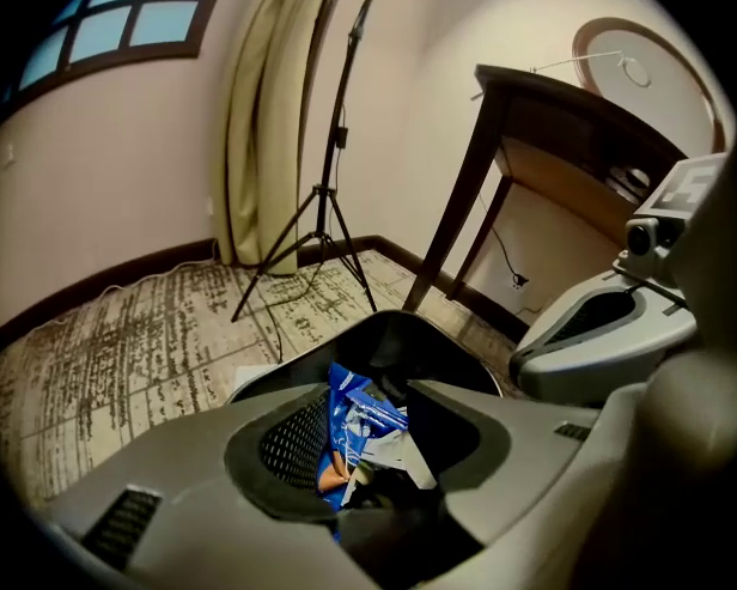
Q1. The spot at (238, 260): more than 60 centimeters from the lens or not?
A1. Yes

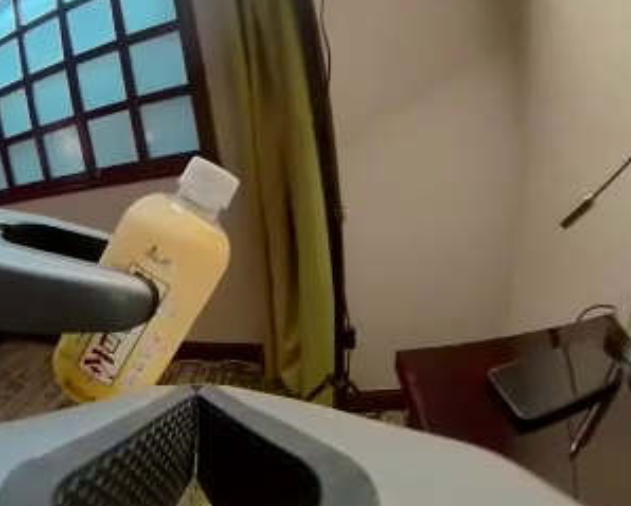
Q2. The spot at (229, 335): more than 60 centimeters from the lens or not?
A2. Yes

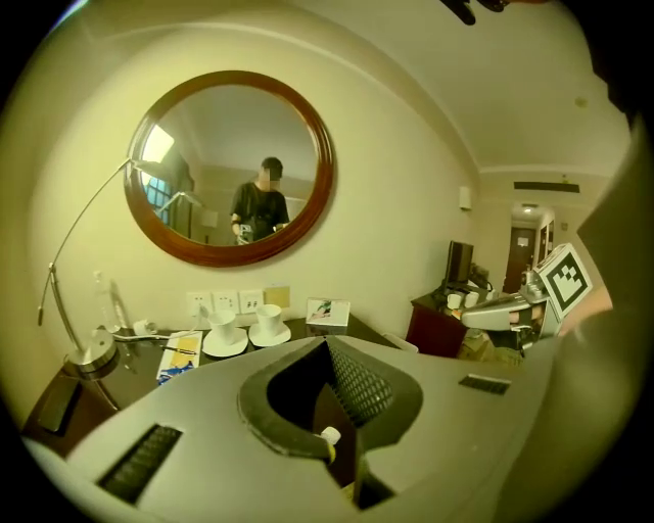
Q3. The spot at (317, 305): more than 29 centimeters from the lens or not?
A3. Yes

